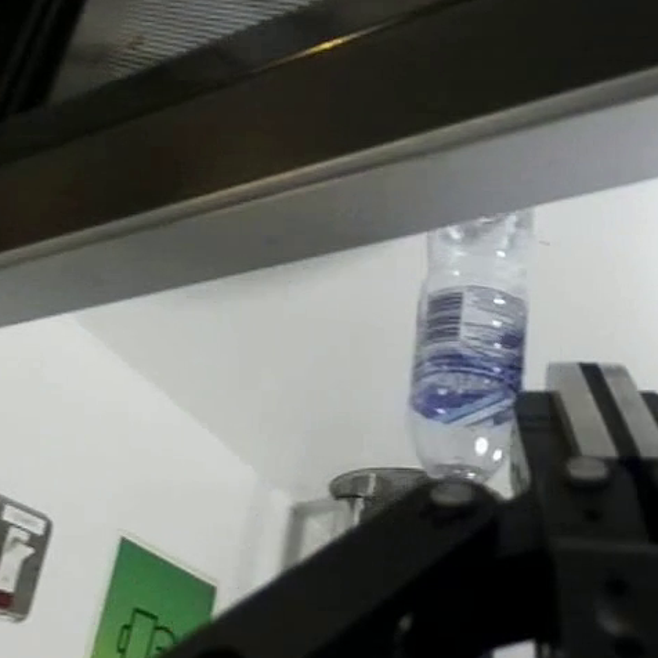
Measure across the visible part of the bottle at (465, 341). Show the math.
True span ≈ 7.1 cm
Opposite edges: (417, 336), (522, 348)
Span in the image = √((522 - 417)² + (348 - 336)²) = 106 px
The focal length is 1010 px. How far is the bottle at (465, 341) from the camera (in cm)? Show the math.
Distance from the camera = focal length · true span / span in the image = 1010 · 7.1 / 106 = 67.7 cm
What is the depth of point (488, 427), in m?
0.642
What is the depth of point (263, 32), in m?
0.226
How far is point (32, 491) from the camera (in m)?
0.891
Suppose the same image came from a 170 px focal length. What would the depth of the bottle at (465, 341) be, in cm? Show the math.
Distance from the camera = focal length · true span / span in the image = 170 · 7.1 / 106 = 11.4 cm
